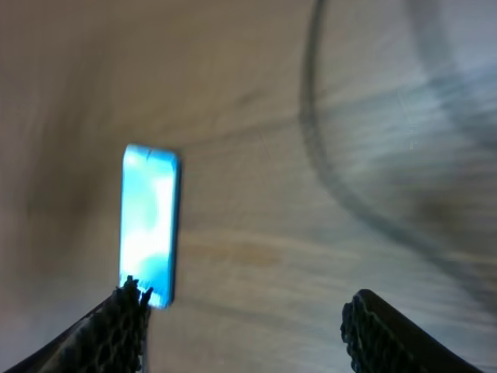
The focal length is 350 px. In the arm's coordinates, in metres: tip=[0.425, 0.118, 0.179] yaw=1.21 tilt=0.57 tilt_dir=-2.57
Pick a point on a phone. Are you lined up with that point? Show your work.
Phone: at (152, 170)
Spot straight below the gripper: (370, 202)
Offset right in the image ~ -0.211 m
Offset up in the image ~ 0.015 m
Image right, in the arm's axes = (cos(yaw), sin(yaw)) = (cos(1.21), sin(1.21)) = (0.353, 0.936)
Image up, in the arm's axes = (-sin(yaw), cos(yaw)) = (-0.936, 0.353)
Move = offset right * image right + offset up * image up = -0.211 * (0.353, 0.936) + 0.015 * (-0.936, 0.353) = (-0.089, -0.192) m
Target = tip + move = (0.425, 0.118) + (-0.089, -0.192) = (0.336, -0.074) m
Length of the move = sqrt((-0.089)**2 + (-0.192)**2) = 0.212 m
Lined up (within 0.02 m)? 0.212 >= 0.02, so no
